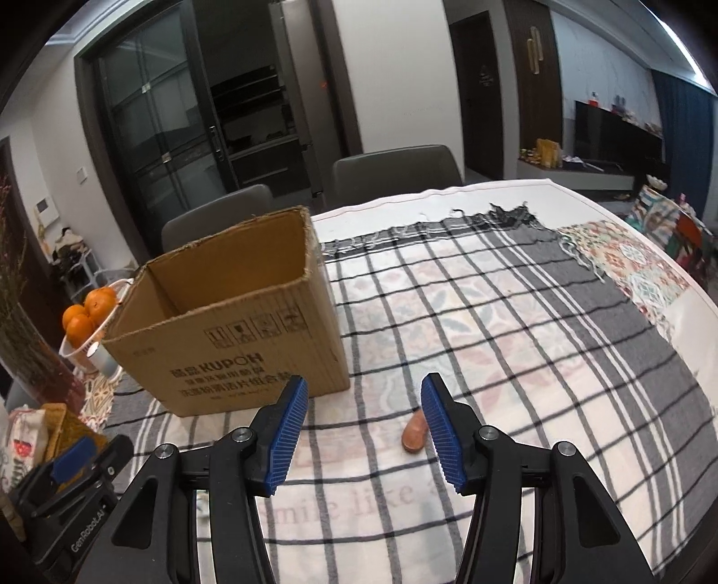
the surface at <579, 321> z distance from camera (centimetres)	28
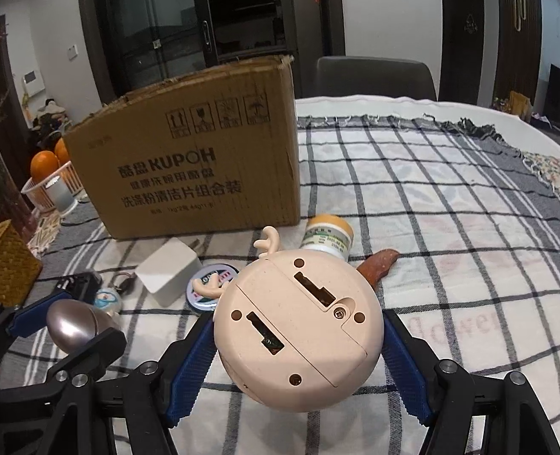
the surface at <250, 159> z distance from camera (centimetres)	20
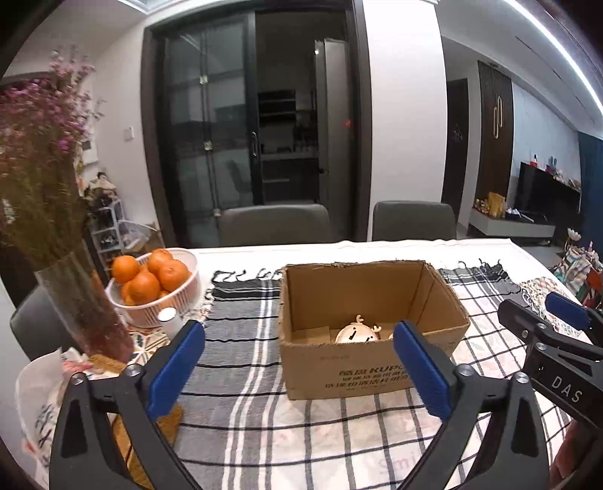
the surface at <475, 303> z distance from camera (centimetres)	43
